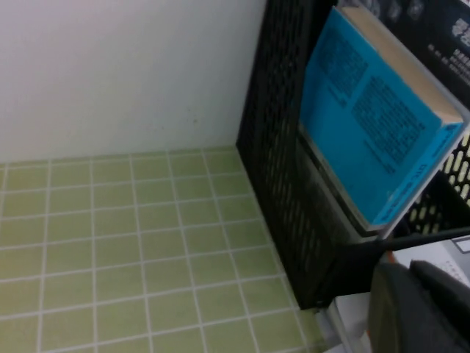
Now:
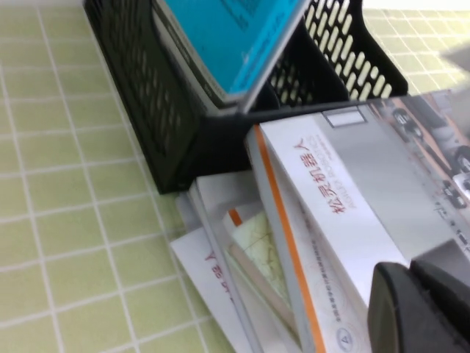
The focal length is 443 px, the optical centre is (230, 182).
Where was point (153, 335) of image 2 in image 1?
out of view
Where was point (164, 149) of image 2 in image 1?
[305, 269]
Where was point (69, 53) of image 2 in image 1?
[225, 185]
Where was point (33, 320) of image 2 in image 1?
out of view
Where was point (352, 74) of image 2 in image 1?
out of view
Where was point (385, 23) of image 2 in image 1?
out of view
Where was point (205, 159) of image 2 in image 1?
[343, 281]
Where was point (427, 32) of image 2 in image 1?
out of view
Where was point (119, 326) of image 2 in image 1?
out of view
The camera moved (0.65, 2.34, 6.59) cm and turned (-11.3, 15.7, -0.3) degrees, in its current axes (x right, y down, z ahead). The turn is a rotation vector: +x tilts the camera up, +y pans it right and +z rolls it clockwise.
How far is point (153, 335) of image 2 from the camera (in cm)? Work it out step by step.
Same point in image 1: out of view, so can't triangulate
Depth by eye ~ 30.7 cm
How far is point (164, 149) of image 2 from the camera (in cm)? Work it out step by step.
Same point in image 1: (305, 269)
Lens distortion: small
Without the rotation = (305, 269) rotated by (11.3, -15.7, 0.3) degrees = (182, 180)
Disparity in y = 180 - 149 = 31 px
Pixels from centre = 180 - 182 = -2 px
Depth = (focal length * move down - pixels from centre * move ahead) / disparity = (443 * 2.34 - (-2) * 6.59) / 31 = (1036.62 - (-13.18)) / 31 = 1049.8 / 31 = 33.9 cm
